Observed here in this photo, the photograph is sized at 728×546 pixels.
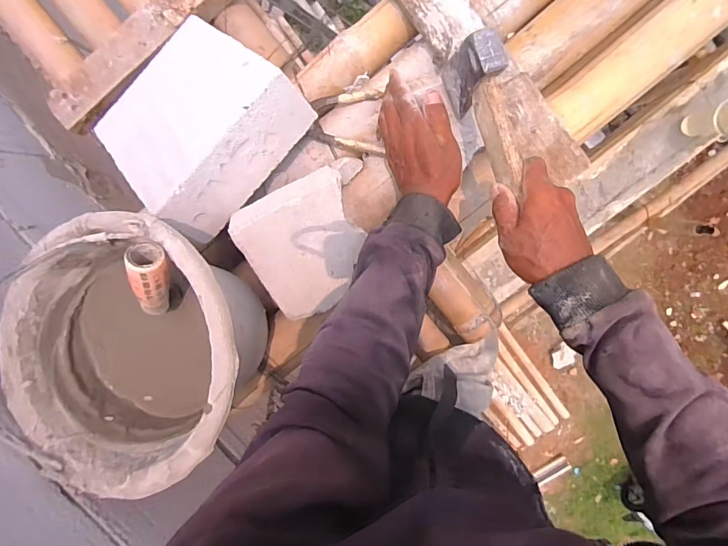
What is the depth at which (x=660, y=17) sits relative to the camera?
0.468m

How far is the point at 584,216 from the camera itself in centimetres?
118.8

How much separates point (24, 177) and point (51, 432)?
0.463m

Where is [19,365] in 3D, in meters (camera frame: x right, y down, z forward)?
(-0.342, 0.093, 0.441)

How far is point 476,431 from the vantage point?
477mm

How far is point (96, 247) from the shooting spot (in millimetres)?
444

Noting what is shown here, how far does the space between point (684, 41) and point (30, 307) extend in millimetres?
781

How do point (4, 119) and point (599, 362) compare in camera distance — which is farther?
point (4, 119)

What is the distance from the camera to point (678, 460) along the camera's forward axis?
28.3cm

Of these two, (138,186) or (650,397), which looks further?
(138,186)

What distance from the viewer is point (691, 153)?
1.126m

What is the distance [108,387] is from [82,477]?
0.337 ft

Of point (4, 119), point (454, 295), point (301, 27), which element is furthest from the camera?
point (301, 27)

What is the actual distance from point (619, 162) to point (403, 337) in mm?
1096

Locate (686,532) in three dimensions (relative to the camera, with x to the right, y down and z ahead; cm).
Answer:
(22.6, 18.2, 28.0)

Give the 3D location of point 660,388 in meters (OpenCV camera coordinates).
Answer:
(0.216, 0.084, 0.293)

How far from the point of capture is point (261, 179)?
0.483 m

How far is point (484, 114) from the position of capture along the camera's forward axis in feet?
1.236

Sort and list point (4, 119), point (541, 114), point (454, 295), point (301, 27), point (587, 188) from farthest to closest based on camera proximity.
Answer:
point (301, 27) → point (587, 188) → point (4, 119) → point (454, 295) → point (541, 114)

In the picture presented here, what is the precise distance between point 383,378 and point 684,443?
0.747 ft

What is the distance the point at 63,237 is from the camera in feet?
1.334

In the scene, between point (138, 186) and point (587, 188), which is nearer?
point (138, 186)

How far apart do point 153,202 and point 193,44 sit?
211 millimetres
